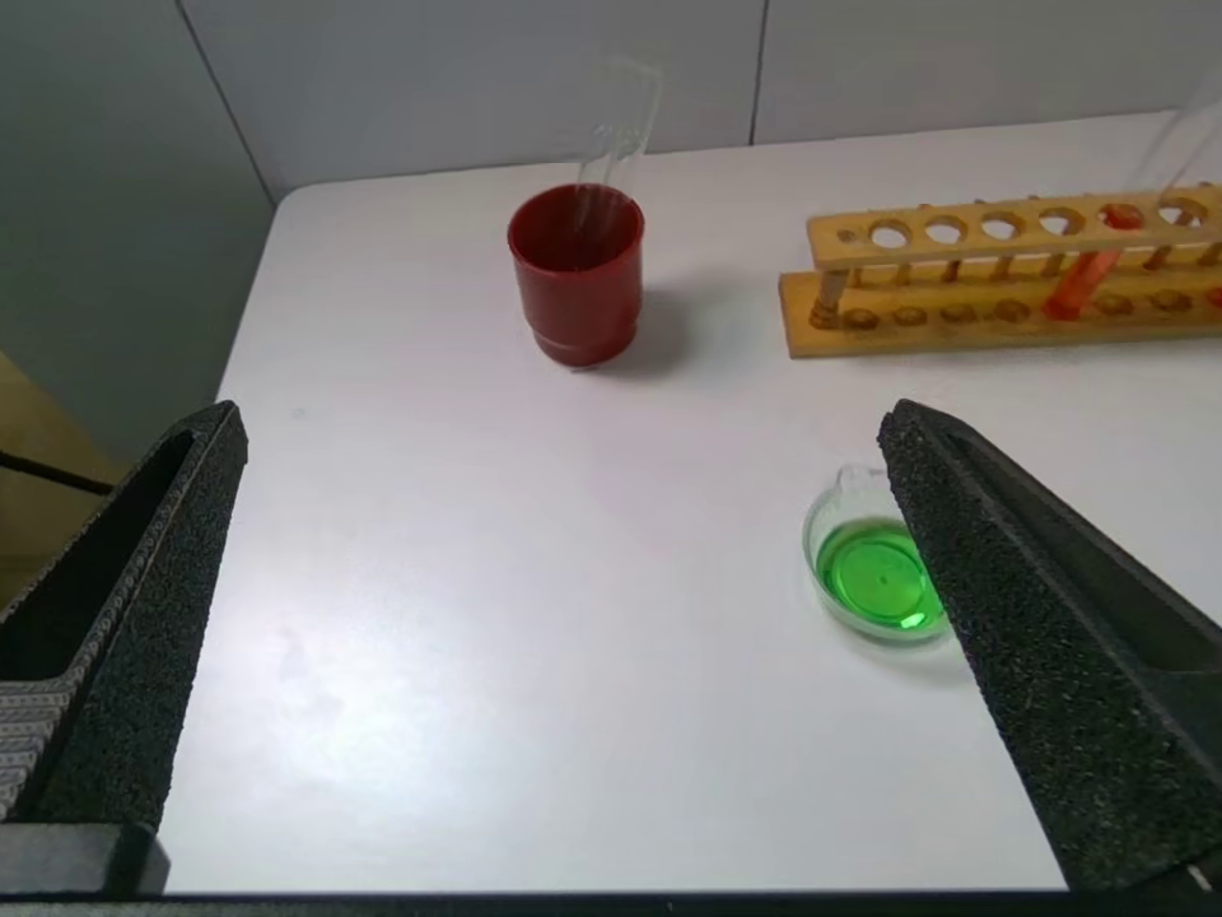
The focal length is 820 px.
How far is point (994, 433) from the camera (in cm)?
47.1
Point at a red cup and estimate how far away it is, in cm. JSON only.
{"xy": [579, 282], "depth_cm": 46.9}
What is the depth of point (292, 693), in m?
0.451
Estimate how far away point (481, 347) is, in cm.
57.1
